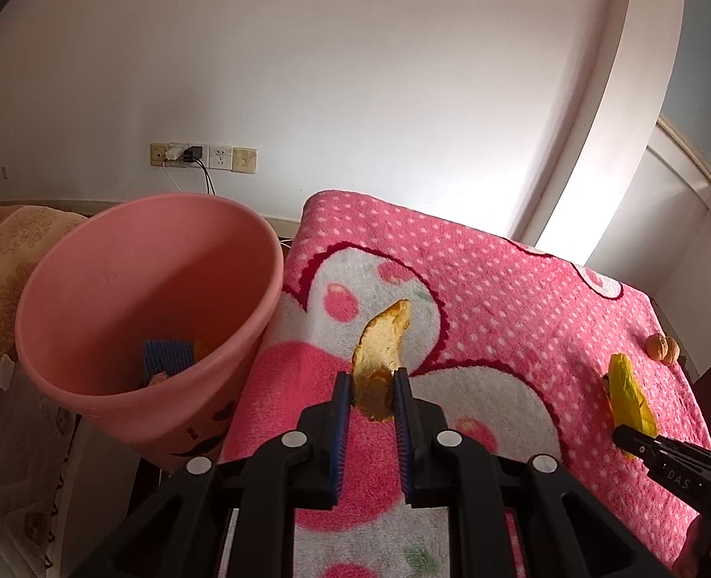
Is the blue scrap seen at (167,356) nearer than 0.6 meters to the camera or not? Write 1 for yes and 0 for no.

1

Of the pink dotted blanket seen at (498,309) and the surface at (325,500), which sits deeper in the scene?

The pink dotted blanket seen at (498,309) sits farther back.

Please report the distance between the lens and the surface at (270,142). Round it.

That's 90 centimeters.

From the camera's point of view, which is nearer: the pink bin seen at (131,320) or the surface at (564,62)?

Closer: the pink bin seen at (131,320)

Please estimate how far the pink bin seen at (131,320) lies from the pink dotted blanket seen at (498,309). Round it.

Somewhere around 37 centimeters.

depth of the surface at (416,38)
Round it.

It's roughly 67 centimeters from the lens.

